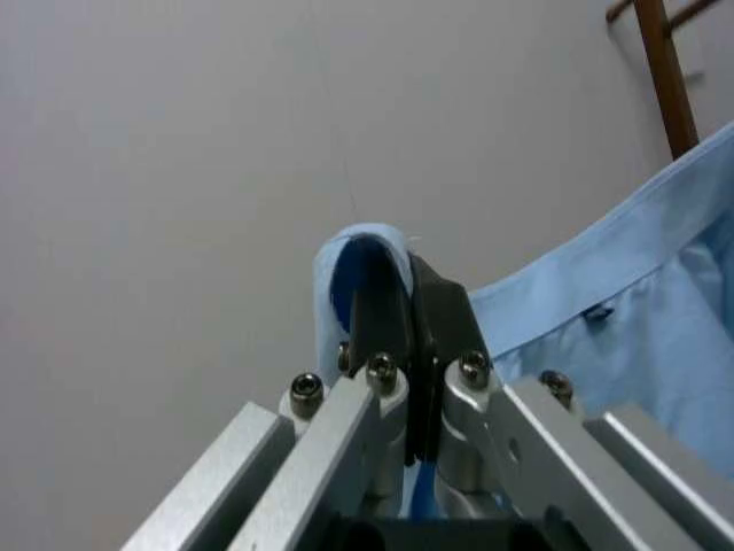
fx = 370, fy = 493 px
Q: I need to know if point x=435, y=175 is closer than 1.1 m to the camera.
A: yep
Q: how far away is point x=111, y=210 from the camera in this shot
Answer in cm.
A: Approximately 63.8 cm.
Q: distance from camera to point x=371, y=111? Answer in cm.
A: It's about 75.8 cm away.
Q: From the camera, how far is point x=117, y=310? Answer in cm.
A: Maybe 62.3 cm.
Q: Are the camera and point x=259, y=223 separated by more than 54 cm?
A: yep
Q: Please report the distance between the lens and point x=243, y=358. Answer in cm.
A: It's about 65.8 cm away.
